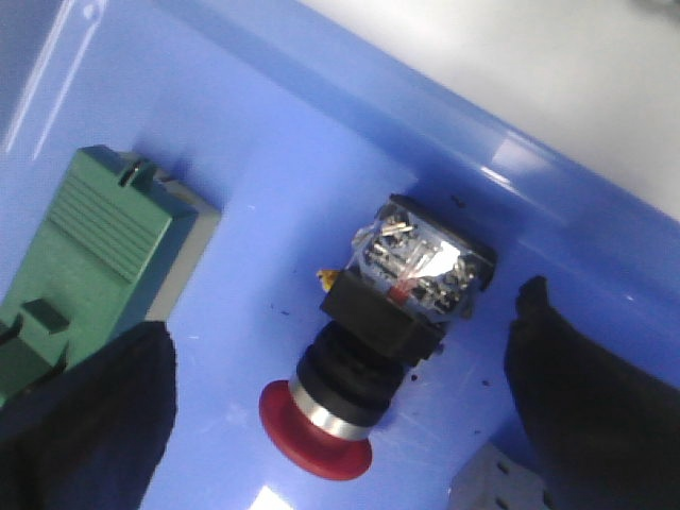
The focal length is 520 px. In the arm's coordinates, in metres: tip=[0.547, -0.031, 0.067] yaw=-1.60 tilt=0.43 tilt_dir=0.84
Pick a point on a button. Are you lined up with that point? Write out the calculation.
Button: pixel (372, 344)
Going straight down, the gripper lands at: (362, 356)
Error right in the picture ≈ 0.003 m
Error up in the picture ≈ 0.003 m
Picture right, in the arm's axes = (cos(yaw), sin(yaw)) = (cos(-1.60), sin(-1.60)) = (-0.029, -1.000)
Picture up, in the arm's axes = (-sin(yaw), cos(yaw)) = (1.000, -0.029)
Move = error right × picture right + error up × picture up = 0.003 × (-0.029, -1.000) + 0.003 × (1.000, -0.029) = (0.003, -0.003) m
New position = tip + move = (0.547, -0.031) + (0.003, -0.003) = (0.550, -0.034) m
Distance to move = √(0.003² + (-0.003)²) = 0.004 m
Lined up (within 0.02 m)? 0.004 < 0.02, so yes
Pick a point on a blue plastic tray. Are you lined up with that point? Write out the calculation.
Blue plastic tray: pixel (267, 139)
Going straight down, the gripper lands at: (362, 356)
Error right in the picture ≈ -0.042 m
Error up in the picture ≈ 0.057 m
Picture right, in the arm's axes = (cos(yaw), sin(yaw)) = (cos(-1.60), sin(-1.60)) = (-0.029, -1.000)
Picture up, in the arm's axes = (-sin(yaw), cos(yaw)) = (1.000, -0.029)
Move = error right × picture right + error up × picture up = -0.042 × (-0.029, -1.000) + 0.057 × (1.000, -0.029) = (0.058, 0.040) m
New position = tip + move = (0.547, -0.031) + (0.058, 0.040) = (0.605, 0.009) m
Distance to move = √(0.058² + 0.040²) = 0.070 m
Lined up (within 0.02 m)? 0.070 ≥ 0.02, so no
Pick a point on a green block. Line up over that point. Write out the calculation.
Green block: pixel (101, 256)
Going straight down, the gripper lands at: (362, 356)
Error right in the picture ≈ -0.079 m
Error up in the picture ≈ 0.021 m
Picture right, in the arm's axes = (cos(yaw), sin(yaw)) = (cos(-1.60), sin(-1.60)) = (-0.029, -1.000)
Picture up, in the arm's axes = (-sin(yaw), cos(yaw)) = (1.000, -0.029)
Move = error right × picture right + error up × picture up = -0.079 × (-0.029, -1.000) + 0.021 × (1.000, -0.029) = (0.023, 0.078) m
New position = tip + move = (0.547, -0.031) + (0.023, 0.078) = (0.570, 0.047) m
Distance to move = √(0.023² + 0.078²) = 0.081 m
Lined up before moving (within 0.02 m)? 0.081 ≥ 0.02, so no
